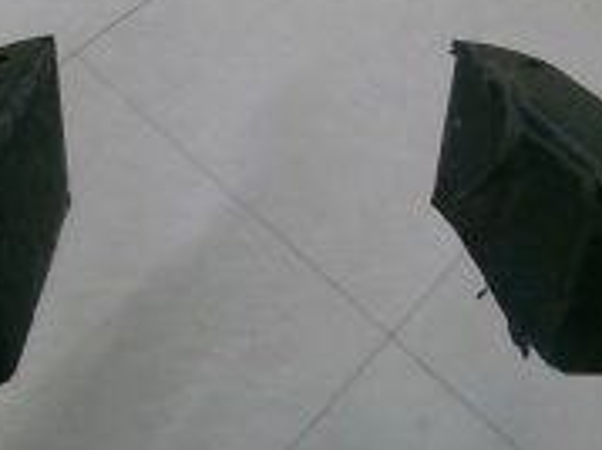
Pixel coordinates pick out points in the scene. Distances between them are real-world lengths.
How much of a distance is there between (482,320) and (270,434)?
46 mm

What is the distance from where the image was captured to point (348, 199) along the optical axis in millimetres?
153

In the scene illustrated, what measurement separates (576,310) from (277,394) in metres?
0.065

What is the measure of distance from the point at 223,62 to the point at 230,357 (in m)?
0.068

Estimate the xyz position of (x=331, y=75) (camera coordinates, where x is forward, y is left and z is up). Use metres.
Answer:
(0.166, -0.007, 0.034)

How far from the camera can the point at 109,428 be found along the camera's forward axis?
0.128 metres

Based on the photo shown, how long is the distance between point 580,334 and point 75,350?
86mm

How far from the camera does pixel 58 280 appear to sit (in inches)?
5.41

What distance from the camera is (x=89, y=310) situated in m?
0.136

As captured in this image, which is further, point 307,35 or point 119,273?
point 307,35

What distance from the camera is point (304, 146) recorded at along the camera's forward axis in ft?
0.516

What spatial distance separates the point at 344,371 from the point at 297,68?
0.068 metres

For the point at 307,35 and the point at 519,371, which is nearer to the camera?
the point at 519,371

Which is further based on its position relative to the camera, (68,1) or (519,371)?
(68,1)

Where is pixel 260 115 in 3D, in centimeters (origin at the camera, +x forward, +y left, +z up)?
(15.9, 0.9, 2.4)

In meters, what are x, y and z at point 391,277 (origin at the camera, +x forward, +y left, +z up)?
(0.147, -0.017, -0.010)

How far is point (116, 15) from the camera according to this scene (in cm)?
16.5

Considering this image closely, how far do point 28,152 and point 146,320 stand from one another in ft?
0.178

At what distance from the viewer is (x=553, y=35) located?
0.586ft

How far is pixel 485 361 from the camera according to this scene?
0.143 metres

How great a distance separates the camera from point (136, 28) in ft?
0.540
